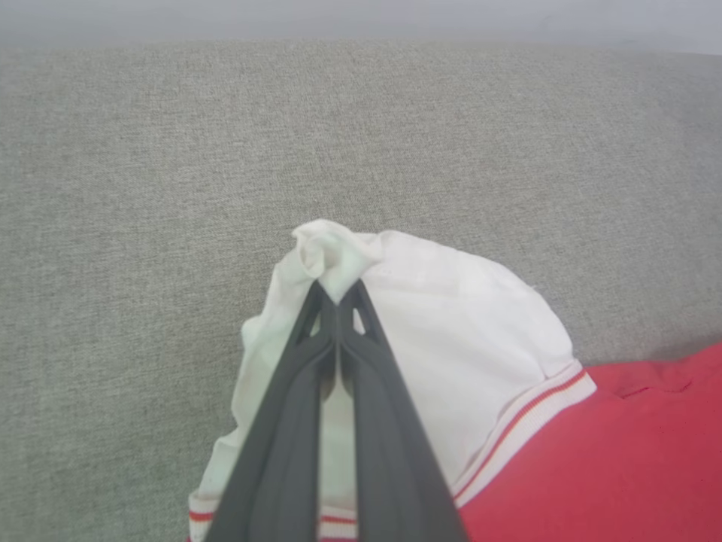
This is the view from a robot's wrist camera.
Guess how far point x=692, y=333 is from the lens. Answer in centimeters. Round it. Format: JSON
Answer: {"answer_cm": 21}
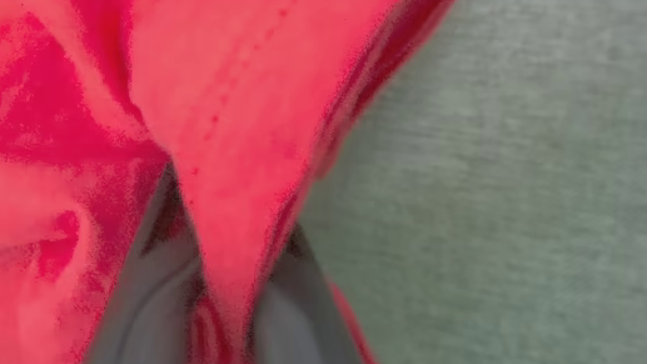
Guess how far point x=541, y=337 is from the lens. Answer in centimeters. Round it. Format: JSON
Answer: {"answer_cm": 12}
